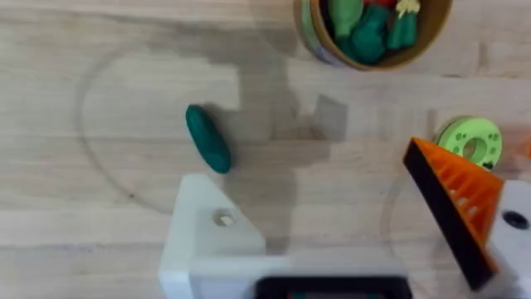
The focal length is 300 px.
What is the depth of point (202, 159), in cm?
38.8
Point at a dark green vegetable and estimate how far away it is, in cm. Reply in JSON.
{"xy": [207, 138], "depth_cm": 35.9}
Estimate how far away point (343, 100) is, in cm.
40.3
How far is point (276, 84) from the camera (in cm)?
38.9
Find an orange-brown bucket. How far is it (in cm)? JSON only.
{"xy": [323, 46], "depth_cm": 32.6}
